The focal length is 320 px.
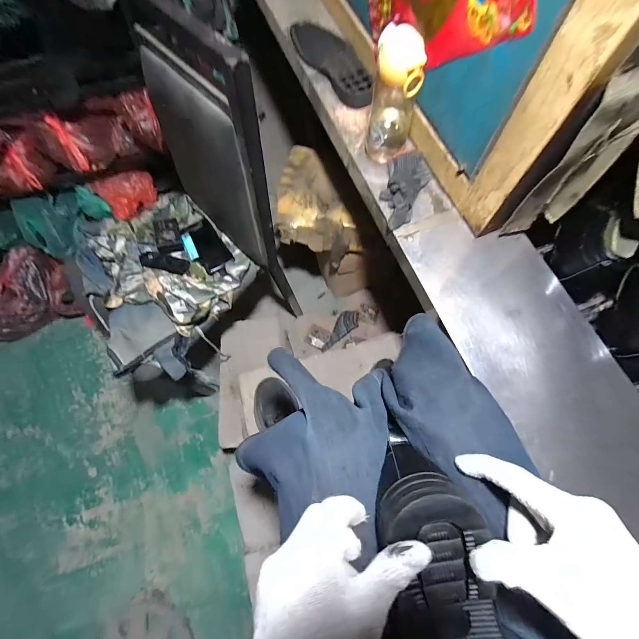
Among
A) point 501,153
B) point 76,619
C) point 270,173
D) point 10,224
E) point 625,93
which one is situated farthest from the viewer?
point 270,173

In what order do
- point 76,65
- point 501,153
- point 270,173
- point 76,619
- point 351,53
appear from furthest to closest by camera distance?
point 270,173 > point 76,619 > point 76,65 > point 351,53 > point 501,153

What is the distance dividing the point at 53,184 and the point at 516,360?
58.54 inches

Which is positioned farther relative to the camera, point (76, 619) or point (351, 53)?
point (76, 619)

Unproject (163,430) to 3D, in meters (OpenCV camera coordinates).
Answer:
(-0.560, 0.399, 1.154)

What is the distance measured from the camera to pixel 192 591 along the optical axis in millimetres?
1011

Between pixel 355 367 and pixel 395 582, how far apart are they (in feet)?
2.39

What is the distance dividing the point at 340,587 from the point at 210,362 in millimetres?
1085

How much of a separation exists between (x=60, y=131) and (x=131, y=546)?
4.275 feet

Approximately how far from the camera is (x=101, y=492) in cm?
109.0

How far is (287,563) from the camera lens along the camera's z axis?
242mm

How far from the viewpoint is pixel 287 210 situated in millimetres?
948

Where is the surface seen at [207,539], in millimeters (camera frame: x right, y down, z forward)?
(-366, 718, 1051)

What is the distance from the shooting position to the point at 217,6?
1228 millimetres

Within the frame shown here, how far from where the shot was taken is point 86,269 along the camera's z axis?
83.6cm

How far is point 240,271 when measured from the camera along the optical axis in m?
0.83

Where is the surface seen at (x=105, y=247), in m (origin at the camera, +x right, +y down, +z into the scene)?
(-0.547, -0.185, 0.822)

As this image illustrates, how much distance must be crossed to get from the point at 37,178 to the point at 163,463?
3.458ft

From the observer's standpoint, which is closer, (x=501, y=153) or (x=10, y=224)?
(x=501, y=153)

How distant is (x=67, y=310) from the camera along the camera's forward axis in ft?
4.04

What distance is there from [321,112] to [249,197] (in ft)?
0.82

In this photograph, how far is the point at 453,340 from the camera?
1.696ft

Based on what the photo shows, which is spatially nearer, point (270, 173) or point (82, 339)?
point (82, 339)
